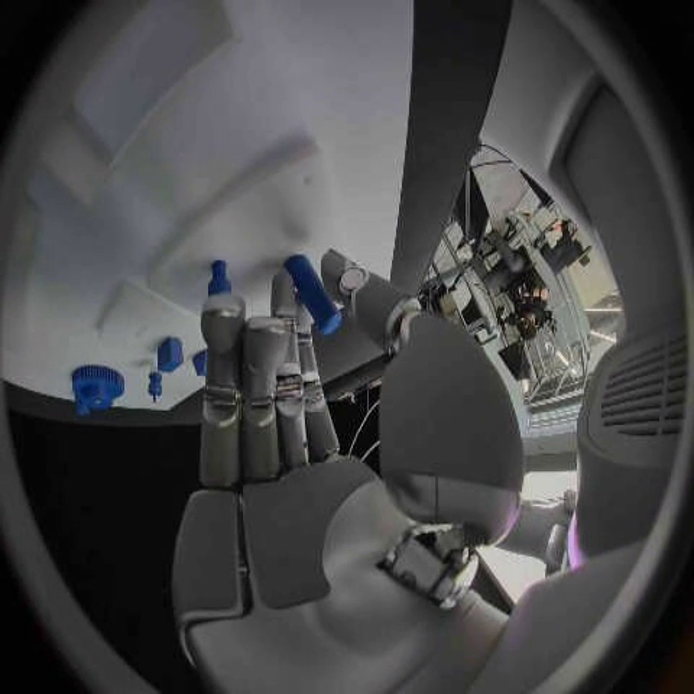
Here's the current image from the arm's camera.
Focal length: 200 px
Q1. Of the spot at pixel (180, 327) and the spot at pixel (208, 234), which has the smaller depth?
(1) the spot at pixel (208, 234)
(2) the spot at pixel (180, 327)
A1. 1

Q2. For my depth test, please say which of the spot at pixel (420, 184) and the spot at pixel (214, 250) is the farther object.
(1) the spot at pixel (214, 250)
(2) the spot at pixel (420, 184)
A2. 2

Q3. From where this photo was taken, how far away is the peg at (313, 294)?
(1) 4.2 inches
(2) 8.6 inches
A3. 1

